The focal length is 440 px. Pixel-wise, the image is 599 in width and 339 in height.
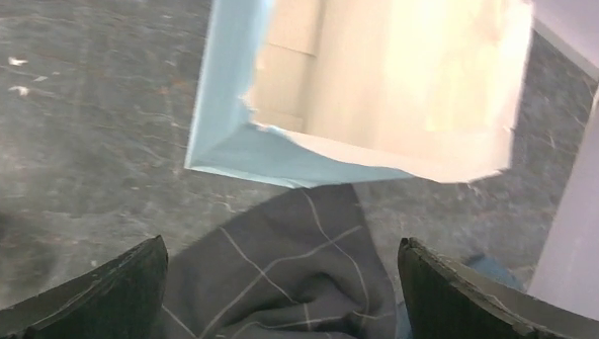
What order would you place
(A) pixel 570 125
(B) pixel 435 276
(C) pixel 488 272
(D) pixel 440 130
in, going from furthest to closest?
(A) pixel 570 125 → (C) pixel 488 272 → (D) pixel 440 130 → (B) pixel 435 276

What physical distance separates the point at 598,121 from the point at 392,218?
0.358m

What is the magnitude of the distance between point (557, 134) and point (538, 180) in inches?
2.72

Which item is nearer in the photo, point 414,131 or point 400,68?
point 414,131

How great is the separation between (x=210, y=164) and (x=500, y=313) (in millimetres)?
342

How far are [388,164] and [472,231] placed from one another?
15.11 inches

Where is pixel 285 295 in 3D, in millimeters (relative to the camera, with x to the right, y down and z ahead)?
(-13, 124, 420)

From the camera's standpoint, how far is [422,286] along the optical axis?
0.122 metres

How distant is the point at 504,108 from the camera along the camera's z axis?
0.210 metres

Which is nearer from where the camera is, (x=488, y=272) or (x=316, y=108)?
(x=316, y=108)

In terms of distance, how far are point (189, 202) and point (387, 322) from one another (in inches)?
9.28

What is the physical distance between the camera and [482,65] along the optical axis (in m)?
0.219

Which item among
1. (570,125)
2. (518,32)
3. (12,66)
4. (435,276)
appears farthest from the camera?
(570,125)

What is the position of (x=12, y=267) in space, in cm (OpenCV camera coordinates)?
(-24.1, 8.2, 35.3)

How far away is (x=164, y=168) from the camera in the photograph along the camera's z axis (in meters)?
0.403

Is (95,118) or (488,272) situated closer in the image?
(95,118)

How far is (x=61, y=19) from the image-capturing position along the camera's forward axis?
384 mm

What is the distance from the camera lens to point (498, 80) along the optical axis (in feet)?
0.694

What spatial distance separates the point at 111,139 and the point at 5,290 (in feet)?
0.508

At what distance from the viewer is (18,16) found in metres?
0.372

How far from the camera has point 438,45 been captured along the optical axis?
0.824 feet

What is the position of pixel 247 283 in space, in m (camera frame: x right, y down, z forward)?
(-0.050, 0.109, 0.411)

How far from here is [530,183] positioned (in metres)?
0.555
